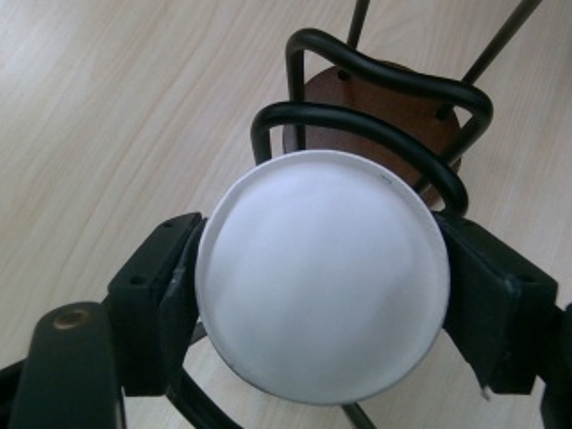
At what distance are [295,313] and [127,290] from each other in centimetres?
3.2

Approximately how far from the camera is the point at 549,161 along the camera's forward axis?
0.788 feet

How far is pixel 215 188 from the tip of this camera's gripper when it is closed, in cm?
13.6

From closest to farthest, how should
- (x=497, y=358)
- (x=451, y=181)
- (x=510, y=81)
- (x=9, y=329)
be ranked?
1. (x=497, y=358)
2. (x=451, y=181)
3. (x=9, y=329)
4. (x=510, y=81)

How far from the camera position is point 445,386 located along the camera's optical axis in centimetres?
20.8

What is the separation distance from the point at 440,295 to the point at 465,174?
0.183 metres

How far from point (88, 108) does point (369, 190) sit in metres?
0.236

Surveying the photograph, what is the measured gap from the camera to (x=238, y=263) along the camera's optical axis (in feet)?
0.265

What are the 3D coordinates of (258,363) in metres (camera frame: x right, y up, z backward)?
(-0.006, -0.030, -0.077)

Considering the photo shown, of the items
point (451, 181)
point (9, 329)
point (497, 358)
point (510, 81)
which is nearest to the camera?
point (497, 358)

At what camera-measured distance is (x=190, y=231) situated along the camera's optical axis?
91 mm

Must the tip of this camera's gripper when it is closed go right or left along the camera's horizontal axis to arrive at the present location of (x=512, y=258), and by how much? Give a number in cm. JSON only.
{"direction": "right", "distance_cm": 3.7}

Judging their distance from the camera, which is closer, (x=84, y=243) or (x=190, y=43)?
(x=84, y=243)

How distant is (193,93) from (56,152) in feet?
0.316

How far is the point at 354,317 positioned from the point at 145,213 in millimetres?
186

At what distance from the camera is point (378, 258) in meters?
0.080

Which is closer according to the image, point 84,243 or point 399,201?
point 399,201

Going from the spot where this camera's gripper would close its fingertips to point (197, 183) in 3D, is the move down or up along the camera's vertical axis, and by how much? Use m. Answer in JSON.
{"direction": "up", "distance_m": 0.027}

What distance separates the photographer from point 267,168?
3.27 inches

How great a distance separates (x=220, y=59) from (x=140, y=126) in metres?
0.070

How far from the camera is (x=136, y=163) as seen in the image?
0.796 feet

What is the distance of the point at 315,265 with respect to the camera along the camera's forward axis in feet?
0.261

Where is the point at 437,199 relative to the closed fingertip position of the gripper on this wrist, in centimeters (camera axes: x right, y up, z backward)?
(7.9, 1.6, -11.0)

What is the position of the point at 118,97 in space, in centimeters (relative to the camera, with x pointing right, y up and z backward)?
(-11.1, 7.8, -25.4)

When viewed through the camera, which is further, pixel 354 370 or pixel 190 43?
pixel 190 43

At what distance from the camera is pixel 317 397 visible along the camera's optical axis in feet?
0.247

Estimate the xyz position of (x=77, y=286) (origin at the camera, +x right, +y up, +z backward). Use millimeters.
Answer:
(-122, -42, -223)
